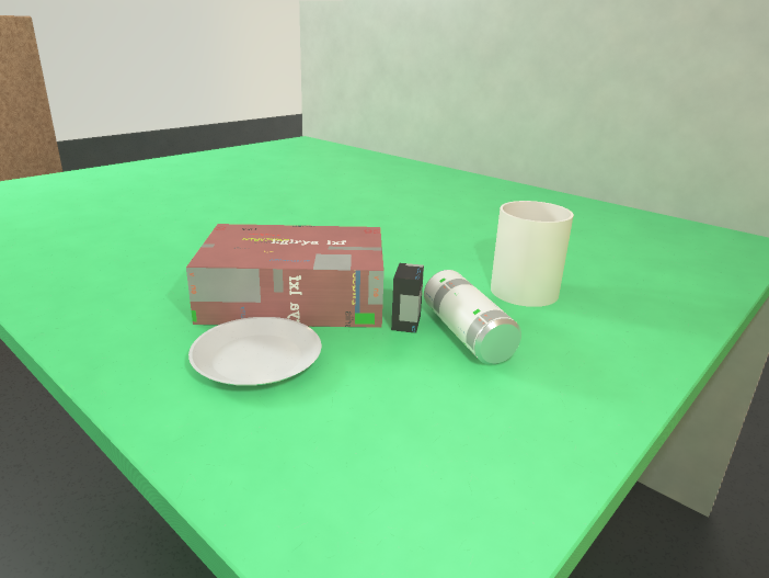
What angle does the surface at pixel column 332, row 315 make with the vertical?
~0°.
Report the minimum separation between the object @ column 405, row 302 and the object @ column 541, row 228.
~11.7 centimeters.
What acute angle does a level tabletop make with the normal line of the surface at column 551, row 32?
~0°.
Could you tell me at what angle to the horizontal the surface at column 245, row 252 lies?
~0°.
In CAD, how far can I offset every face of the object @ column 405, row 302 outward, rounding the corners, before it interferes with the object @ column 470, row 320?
~0.6 centimeters.
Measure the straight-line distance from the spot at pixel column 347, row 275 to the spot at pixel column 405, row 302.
~7.0 centimeters.
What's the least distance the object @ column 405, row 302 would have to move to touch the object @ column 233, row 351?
~8.7 centimeters.
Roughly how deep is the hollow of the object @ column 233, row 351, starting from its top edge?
~1.1 centimeters.
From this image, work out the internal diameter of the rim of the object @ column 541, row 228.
~8.1 centimeters.
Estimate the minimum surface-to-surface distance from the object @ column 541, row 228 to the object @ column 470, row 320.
~5.8 centimeters.
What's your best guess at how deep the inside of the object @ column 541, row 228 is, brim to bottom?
~10.7 centimeters.
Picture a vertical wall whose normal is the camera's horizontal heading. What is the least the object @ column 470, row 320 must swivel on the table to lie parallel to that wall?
~70°.
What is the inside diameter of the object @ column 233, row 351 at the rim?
~12.4 centimeters.
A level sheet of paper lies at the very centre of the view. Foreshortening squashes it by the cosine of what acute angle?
~65°.
